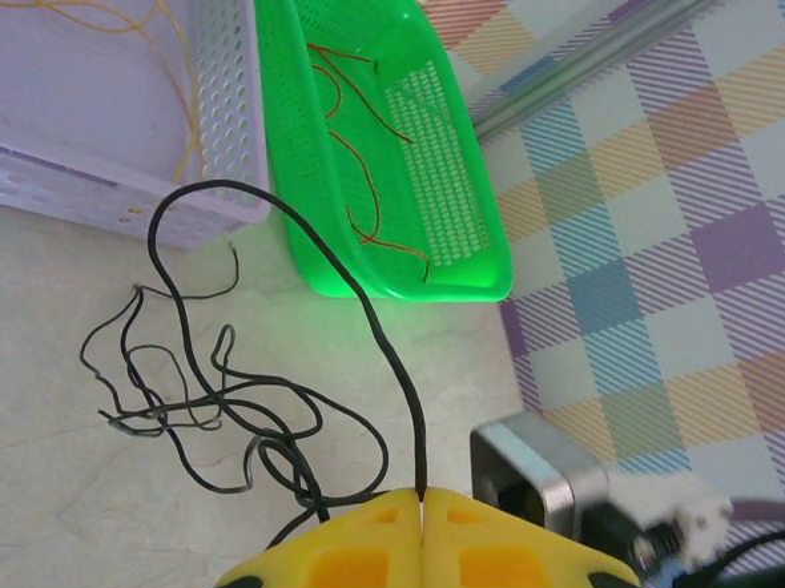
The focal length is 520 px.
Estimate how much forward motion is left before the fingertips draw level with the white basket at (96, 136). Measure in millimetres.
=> Estimated 301 mm.
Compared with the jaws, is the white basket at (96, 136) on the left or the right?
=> That's left.
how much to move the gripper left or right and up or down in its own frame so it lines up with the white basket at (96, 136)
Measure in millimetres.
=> Go 217 mm to the left and 31 mm up.
